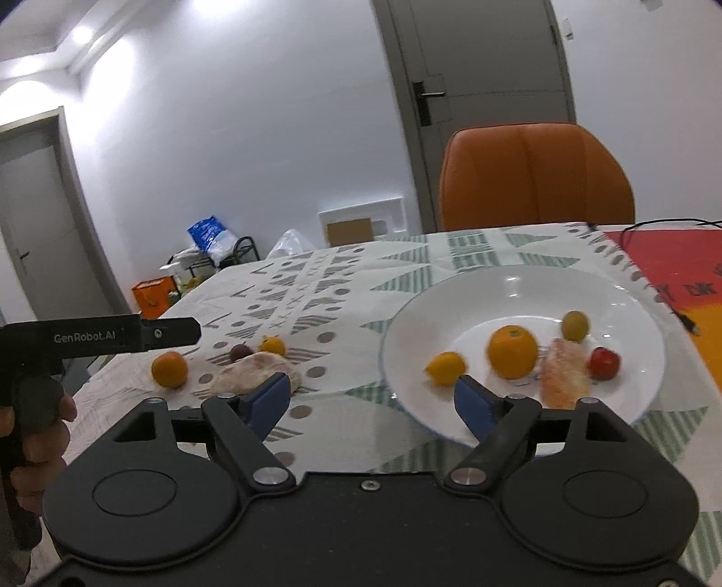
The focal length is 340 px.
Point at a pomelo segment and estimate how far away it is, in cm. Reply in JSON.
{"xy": [564, 375], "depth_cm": 19.0}
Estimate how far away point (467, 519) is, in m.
0.045
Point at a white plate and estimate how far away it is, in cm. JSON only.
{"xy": [497, 289], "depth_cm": 29.6}
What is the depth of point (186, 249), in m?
2.140
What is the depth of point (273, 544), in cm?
3.9
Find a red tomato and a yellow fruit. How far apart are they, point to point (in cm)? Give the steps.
Red tomato: pixel (605, 362), depth ≈ 18.7 cm
Yellow fruit: pixel (446, 368), depth ≈ 22.4 cm
Gap in the image plane ≈ 10.9 cm
Depth gap = 22.4 − 18.7 = 3.7 cm
Total distance = √(gap in the image plane² + depth gap²) = √(10.9² + 3.7²) = 11.5 cm
